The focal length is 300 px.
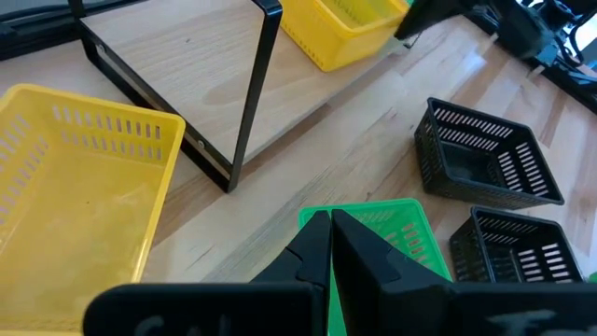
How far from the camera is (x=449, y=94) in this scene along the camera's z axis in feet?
1.533

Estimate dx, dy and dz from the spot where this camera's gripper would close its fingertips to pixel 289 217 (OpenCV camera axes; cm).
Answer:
(-2.1, 2.4, 17.2)

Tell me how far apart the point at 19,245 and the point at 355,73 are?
1.104 ft

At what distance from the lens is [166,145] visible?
24.6cm

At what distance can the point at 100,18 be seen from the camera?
27.5 centimetres

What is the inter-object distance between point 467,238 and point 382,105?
199mm

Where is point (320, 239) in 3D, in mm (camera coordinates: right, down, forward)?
(5, 18, 80)

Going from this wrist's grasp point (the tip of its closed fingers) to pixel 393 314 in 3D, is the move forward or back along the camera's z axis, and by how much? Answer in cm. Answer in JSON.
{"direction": "back", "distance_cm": 5.8}

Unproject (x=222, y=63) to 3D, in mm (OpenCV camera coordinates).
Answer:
(-77, -105, 292)

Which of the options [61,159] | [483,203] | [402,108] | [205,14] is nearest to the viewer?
[61,159]

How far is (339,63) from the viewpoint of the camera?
0.324m

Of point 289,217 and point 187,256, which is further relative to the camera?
point 289,217

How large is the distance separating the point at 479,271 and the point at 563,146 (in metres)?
0.378

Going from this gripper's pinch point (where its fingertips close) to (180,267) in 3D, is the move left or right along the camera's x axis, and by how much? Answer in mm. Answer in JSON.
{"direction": "left", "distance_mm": 104}

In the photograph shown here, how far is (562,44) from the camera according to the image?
0.628m

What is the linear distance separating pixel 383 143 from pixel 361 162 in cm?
4.9

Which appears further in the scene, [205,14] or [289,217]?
[205,14]

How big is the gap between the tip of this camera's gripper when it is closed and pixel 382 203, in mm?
154

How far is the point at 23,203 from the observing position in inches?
8.49

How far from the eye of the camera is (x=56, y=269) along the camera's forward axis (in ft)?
0.675

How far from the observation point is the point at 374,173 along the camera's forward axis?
13.41 inches

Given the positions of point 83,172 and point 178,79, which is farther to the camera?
point 178,79

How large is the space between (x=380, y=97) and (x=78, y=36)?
352 millimetres

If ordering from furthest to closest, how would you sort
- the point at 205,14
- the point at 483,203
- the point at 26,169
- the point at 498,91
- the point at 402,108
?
the point at 498,91, the point at 402,108, the point at 483,203, the point at 205,14, the point at 26,169

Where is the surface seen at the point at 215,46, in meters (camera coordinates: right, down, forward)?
(-0.085, -0.125, 0.300)

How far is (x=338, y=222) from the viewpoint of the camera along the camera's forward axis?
0.093 metres

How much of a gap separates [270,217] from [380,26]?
222 mm
